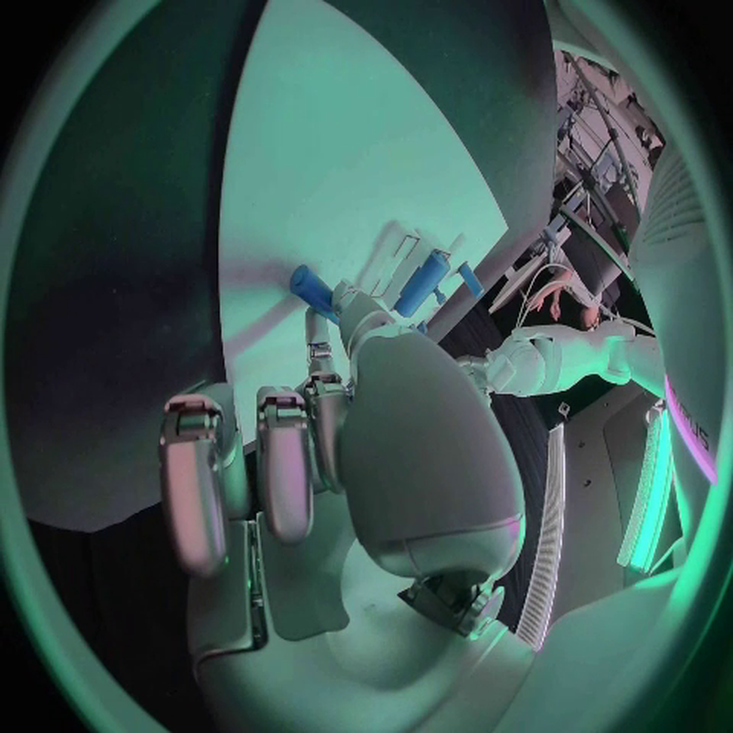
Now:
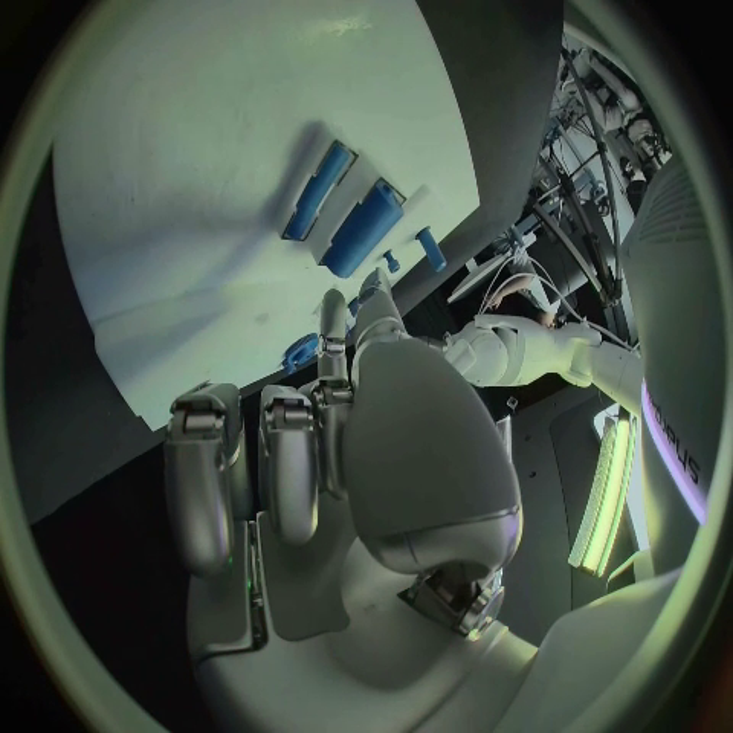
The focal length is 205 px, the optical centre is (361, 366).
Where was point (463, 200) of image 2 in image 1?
[492, 230]
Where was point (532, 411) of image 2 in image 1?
[584, 416]
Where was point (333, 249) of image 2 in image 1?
[401, 299]
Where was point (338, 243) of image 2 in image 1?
[404, 294]
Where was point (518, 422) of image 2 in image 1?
[571, 429]
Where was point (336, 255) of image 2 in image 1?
[403, 302]
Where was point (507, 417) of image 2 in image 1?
[560, 425]
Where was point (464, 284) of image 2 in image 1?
[504, 293]
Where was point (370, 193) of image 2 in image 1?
[427, 259]
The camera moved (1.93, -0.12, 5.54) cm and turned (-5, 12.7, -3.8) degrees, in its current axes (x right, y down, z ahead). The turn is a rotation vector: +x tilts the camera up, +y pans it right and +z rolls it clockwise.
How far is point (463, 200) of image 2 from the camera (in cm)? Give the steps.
Match in image 1: (492, 230)
Lens distortion: too large to triangulate
Depth by eye ≈ 21.1 cm
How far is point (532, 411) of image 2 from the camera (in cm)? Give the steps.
Match in image 1: (584, 416)
Lens distortion: too large to triangulate
Depth by eye ≈ 224.3 cm
